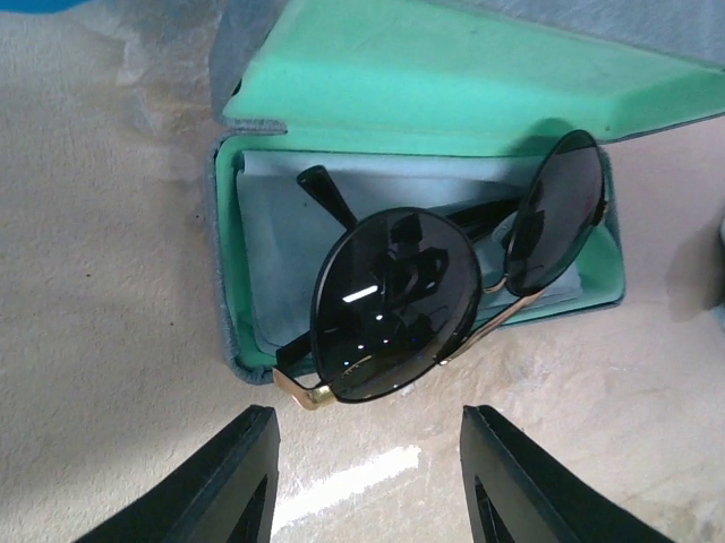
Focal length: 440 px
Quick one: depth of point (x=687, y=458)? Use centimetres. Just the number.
23.1
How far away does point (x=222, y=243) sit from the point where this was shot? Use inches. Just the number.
4.4
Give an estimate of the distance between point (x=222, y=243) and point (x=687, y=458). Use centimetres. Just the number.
26.1
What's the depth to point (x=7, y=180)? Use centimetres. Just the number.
10.4
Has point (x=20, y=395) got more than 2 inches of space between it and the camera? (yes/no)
Yes
